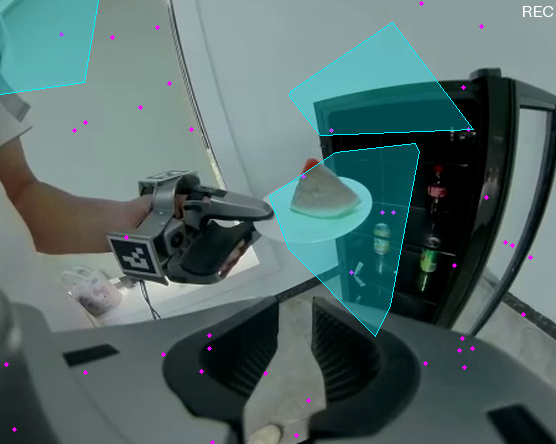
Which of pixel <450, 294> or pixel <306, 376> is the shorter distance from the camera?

pixel <450, 294>

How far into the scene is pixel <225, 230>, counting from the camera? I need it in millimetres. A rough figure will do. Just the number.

237

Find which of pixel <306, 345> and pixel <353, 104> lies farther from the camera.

pixel <306, 345>

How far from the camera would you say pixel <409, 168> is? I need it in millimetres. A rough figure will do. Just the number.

517

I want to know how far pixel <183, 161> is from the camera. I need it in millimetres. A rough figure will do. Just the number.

866

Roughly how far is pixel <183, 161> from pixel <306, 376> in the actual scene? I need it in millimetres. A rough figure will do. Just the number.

1198

